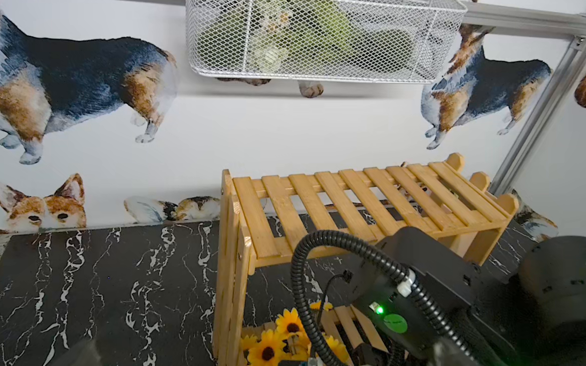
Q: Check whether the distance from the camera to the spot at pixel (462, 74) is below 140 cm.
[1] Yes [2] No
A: [1] Yes
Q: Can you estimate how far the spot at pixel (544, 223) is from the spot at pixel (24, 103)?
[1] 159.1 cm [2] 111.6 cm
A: [2] 111.6 cm
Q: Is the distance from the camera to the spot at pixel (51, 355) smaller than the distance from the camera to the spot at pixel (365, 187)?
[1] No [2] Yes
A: [1] No
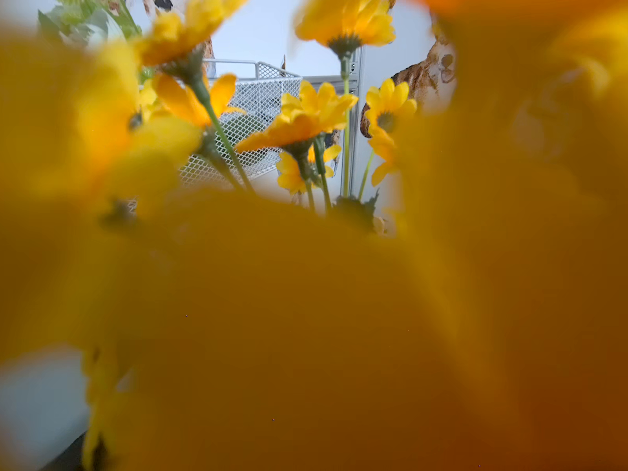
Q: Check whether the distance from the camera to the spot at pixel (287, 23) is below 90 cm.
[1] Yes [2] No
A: [1] Yes
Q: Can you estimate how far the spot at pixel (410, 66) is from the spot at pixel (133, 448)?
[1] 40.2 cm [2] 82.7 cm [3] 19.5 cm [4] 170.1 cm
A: [2] 82.7 cm
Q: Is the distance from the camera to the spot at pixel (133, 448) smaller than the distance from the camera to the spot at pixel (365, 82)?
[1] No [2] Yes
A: [2] Yes
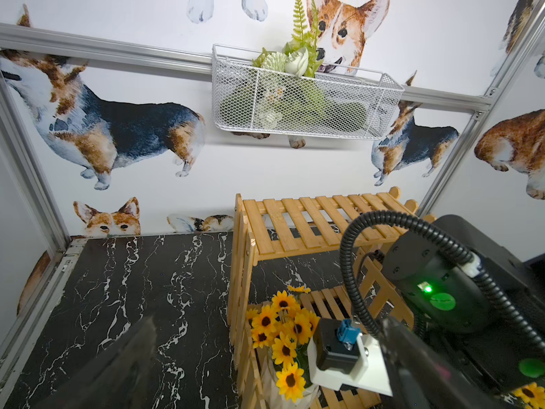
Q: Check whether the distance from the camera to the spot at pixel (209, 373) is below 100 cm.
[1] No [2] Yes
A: [2] Yes
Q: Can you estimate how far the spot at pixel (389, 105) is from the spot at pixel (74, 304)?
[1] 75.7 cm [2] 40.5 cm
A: [1] 75.7 cm
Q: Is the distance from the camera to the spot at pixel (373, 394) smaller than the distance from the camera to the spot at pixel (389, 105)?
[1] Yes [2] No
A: [1] Yes
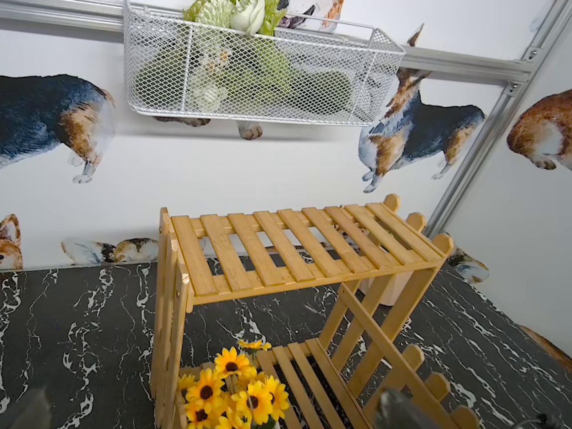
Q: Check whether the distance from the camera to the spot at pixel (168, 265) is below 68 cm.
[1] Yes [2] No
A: [1] Yes
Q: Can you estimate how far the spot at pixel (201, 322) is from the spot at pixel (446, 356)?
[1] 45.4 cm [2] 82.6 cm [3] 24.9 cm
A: [1] 45.4 cm
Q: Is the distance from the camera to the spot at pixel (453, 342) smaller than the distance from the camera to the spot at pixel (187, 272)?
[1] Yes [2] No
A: [2] No
